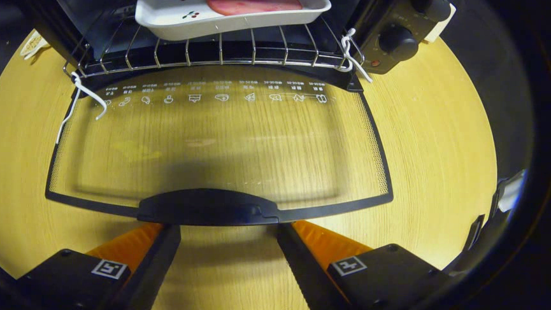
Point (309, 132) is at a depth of 187 mm.
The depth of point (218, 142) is 167 mm.
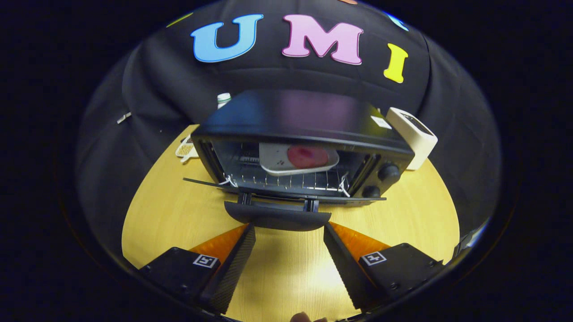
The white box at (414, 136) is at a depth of 309 mm.
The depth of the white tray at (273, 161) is 274 mm.
